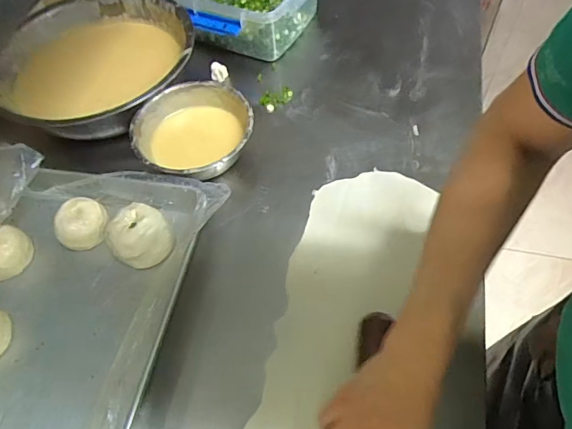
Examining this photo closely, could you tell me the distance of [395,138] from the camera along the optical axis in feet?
2.124

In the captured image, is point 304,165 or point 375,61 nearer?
point 304,165

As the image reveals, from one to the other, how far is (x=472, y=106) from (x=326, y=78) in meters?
0.239

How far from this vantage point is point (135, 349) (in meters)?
0.475

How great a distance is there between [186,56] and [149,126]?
123mm

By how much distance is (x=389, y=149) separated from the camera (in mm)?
632

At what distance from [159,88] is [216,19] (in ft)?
0.650

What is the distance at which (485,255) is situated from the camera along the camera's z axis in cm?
36.0

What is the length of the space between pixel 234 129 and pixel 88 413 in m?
0.412

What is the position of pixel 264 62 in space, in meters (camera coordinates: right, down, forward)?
(-0.038, -0.271, 0.762)

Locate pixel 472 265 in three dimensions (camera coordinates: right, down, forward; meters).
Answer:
(0.158, 0.043, 0.362)

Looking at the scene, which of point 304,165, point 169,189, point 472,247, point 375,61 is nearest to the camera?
point 472,247

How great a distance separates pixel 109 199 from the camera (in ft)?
1.930

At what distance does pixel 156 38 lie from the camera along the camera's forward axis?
0.773m

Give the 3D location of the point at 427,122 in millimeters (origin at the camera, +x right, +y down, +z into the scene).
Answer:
(214, -139, 647)

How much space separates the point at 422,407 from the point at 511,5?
1176mm

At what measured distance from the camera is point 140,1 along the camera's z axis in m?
0.737

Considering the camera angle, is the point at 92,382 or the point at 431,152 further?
the point at 431,152

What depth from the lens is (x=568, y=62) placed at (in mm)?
269

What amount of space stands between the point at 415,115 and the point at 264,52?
0.282 m

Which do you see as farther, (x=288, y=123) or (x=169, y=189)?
(x=288, y=123)

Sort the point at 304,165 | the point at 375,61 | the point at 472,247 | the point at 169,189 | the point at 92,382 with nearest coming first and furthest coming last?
the point at 472,247 < the point at 92,382 < the point at 169,189 < the point at 304,165 < the point at 375,61

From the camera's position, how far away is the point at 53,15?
74.7cm
